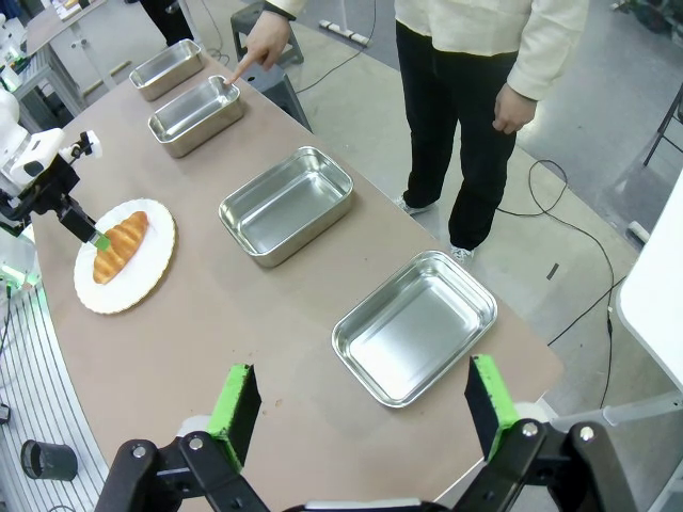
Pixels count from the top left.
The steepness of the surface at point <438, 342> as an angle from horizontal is 23 degrees.
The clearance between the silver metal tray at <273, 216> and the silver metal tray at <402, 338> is 126mm.
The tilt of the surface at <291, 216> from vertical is 88 degrees.
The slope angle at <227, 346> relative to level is 0 degrees.
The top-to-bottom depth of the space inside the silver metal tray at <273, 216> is 48mm.
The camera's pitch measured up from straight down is 29 degrees.
